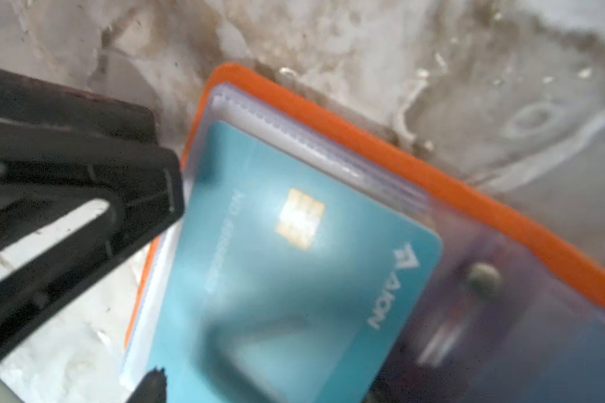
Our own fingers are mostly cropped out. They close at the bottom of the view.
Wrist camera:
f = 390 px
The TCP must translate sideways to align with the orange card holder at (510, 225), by 4.9 centimetres to the right.
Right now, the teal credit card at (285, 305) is 2.3 centimetres from the gripper tips.
